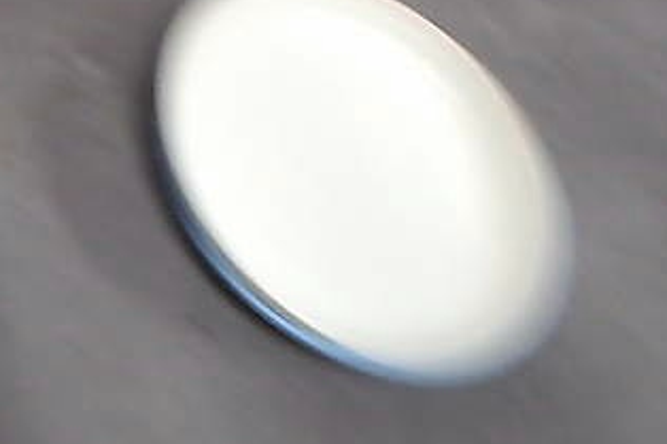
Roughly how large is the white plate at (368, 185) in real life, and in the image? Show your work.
Physical size ≈ 24.0 cm
Opposite edges: (171, 28), (549, 331)
Apparent size = √((549 - 171)² + (331 - 28)²) = 484 px
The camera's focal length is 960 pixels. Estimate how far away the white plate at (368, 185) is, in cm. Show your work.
Depth = focal length · physical size / apparent size = 960 · 24.0 / 484 = 47.6 cm
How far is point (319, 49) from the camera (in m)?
0.508
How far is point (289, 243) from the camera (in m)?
0.447
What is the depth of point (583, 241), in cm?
51.1
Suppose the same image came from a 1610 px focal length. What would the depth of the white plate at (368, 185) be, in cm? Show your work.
Depth = focal length · physical size / apparent size = 1610 · 24.0 / 484 = 79.8 cm
